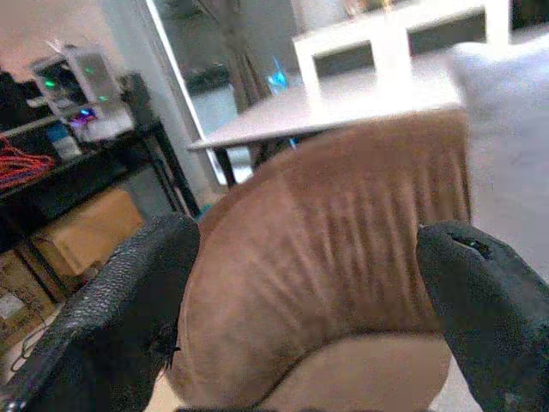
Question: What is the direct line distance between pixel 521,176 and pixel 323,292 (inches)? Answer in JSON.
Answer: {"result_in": 17.6}

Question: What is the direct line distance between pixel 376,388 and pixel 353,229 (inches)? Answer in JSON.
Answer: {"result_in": 10.3}

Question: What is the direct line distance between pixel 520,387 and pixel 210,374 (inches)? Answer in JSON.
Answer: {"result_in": 22.7}

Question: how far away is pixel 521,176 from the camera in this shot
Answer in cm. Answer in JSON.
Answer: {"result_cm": 25.9}

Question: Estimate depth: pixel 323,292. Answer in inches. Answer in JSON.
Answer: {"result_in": 25.8}

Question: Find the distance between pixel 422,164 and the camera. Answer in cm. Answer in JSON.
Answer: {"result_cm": 58.6}

